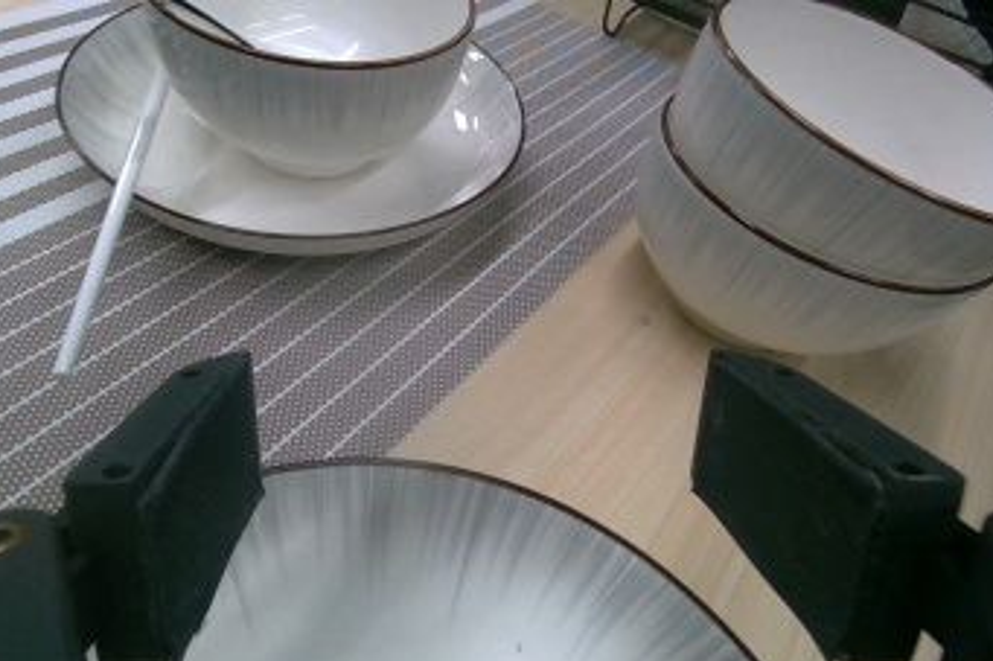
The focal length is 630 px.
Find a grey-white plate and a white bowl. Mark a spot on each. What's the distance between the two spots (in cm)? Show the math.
Grey-white plate: at (426, 580), depth ≈ 15.0 cm
White bowl: at (310, 74), depth ≈ 18.7 cm
Offset across the image ≈ 14.1 cm
Depth offset = 18.7 − 15.0 = 3.7 cm
Distance = √(offset across the image² + depth offset²) = √(14.1² + 3.7²) = 14.6 cm
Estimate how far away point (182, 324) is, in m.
0.21
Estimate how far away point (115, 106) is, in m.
0.25
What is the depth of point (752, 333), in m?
0.21
